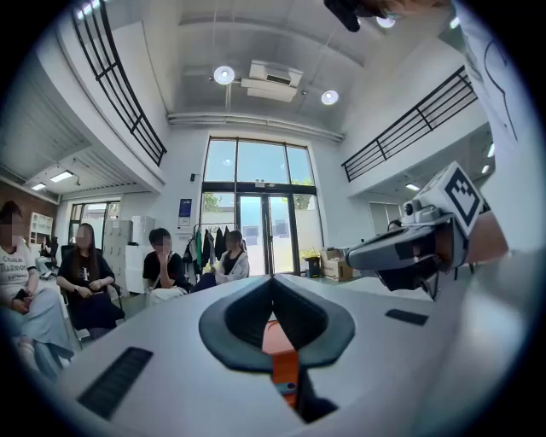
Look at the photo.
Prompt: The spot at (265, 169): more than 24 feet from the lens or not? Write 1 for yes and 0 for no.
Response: 0

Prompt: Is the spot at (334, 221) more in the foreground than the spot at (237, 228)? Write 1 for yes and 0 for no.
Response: 0

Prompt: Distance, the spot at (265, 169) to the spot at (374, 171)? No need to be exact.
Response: approximately 9 feet

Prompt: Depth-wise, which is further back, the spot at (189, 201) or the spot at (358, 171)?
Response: the spot at (358, 171)

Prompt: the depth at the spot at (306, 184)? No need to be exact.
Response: approximately 11 feet

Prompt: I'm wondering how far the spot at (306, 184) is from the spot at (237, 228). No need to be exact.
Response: approximately 7 feet

